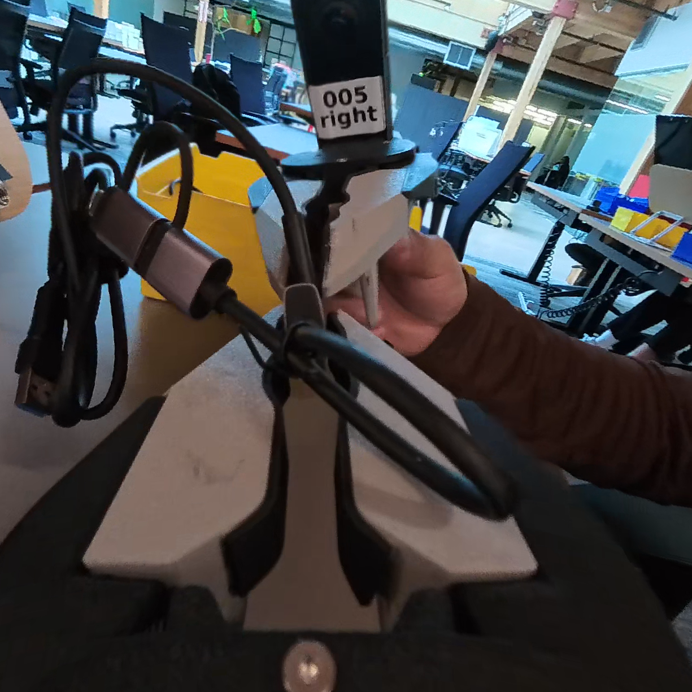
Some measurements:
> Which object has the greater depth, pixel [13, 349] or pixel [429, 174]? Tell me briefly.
Pixel [13, 349], by depth.
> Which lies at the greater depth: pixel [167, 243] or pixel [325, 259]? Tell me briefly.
The more distant is pixel [325, 259].
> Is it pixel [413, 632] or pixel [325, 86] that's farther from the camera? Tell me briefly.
Farther: pixel [325, 86]
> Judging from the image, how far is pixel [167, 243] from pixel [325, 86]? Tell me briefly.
It comes to 180 mm.
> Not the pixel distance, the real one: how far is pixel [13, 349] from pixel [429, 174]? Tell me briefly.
Approximately 273 mm.
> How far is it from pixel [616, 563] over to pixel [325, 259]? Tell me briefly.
Estimated: 112 mm.
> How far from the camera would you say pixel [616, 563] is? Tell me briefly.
Its depth is about 67 mm.
